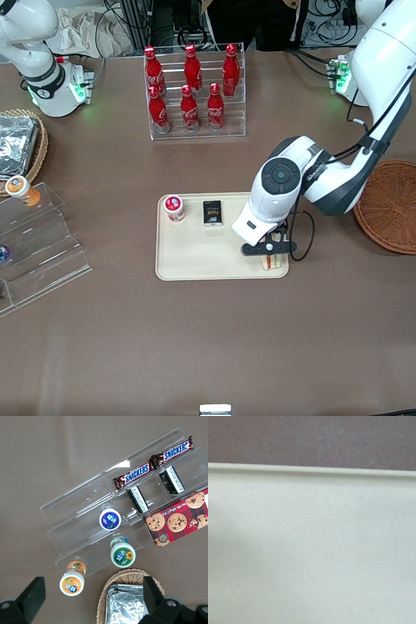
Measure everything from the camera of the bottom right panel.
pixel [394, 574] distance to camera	0.269 m
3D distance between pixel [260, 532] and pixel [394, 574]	0.092 m
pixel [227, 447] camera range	0.242 m
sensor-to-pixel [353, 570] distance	0.262 m
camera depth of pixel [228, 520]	0.243 m
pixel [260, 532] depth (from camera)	0.248 m
